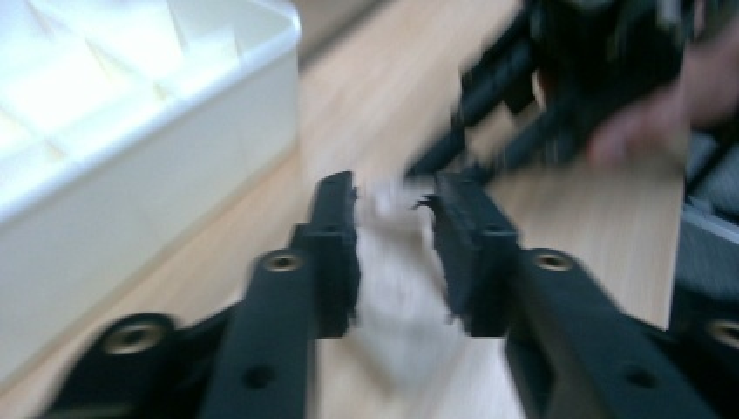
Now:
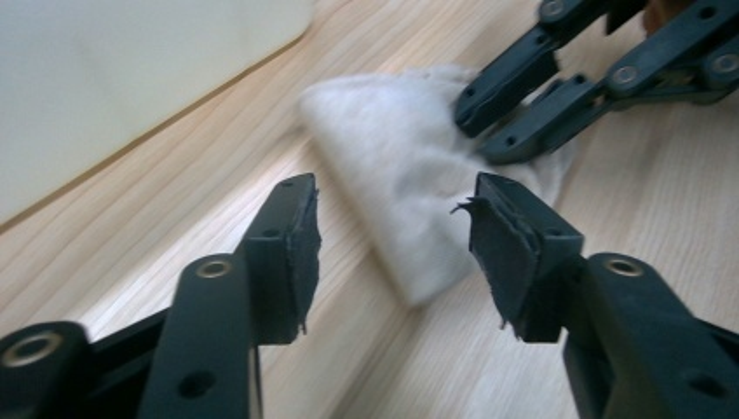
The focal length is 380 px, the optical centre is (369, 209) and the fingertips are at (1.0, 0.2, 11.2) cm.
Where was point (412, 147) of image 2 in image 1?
[372, 252]
